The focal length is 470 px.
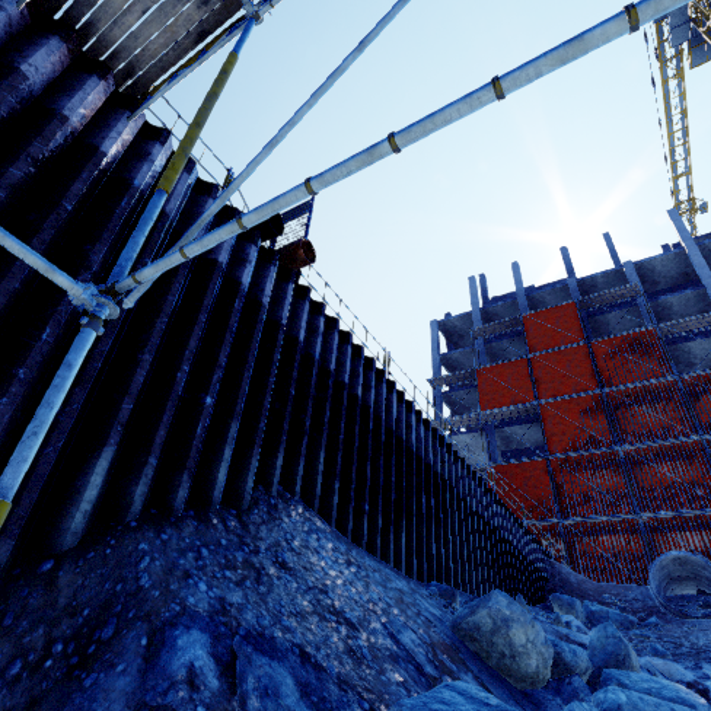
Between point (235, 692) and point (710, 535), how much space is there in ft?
96.8

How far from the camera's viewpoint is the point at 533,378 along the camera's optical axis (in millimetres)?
36829

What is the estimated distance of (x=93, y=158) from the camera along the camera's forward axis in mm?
5030

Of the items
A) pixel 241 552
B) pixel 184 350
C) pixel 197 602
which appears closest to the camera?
pixel 197 602

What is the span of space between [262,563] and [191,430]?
169 cm

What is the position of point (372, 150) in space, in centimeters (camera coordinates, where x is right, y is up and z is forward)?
(5, 71, 161)

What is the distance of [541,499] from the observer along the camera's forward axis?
30.0 metres

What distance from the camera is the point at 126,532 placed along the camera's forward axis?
4.25 m

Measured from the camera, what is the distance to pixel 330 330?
29.7ft

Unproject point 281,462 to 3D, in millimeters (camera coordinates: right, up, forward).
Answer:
(-1076, -1527, 6660)

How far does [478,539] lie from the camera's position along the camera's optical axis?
13520mm

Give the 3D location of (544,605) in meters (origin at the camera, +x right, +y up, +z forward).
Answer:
(6.29, -8.42, 16.60)

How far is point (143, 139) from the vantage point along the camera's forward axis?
5.95 m

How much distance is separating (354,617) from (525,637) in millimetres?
2312

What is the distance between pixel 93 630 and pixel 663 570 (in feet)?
67.4

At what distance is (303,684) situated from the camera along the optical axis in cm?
362

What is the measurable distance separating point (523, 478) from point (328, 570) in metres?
28.4

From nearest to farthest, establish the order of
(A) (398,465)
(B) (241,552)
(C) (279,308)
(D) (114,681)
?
(D) (114,681), (B) (241,552), (C) (279,308), (A) (398,465)

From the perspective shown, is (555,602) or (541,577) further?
(541,577)

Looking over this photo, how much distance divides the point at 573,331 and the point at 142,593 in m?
36.0

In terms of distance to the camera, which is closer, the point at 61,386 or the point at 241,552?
the point at 61,386

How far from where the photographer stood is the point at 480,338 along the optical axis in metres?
40.8

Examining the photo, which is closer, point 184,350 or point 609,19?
point 609,19
